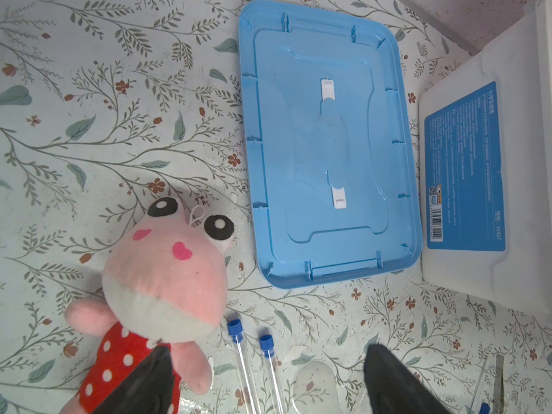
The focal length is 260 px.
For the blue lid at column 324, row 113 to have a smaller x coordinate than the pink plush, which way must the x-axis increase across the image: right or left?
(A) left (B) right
A
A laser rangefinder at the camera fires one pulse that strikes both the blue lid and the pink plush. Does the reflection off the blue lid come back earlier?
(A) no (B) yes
A
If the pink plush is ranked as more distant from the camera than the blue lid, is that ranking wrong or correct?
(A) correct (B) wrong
B
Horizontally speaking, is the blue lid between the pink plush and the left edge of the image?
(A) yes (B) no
B
